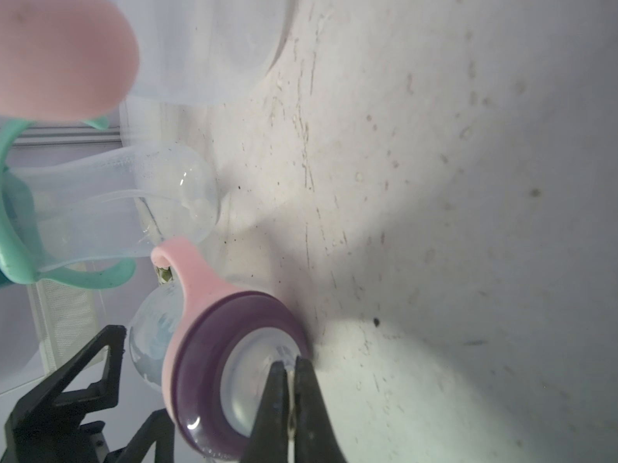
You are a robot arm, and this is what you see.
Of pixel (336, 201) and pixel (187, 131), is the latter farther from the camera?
yes

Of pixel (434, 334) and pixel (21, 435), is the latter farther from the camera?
yes

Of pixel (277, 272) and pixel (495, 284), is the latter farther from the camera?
no

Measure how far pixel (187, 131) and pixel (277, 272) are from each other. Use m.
about 0.155 m

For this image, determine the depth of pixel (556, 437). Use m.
about 0.069 m

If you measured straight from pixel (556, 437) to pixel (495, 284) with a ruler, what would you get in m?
about 0.036 m

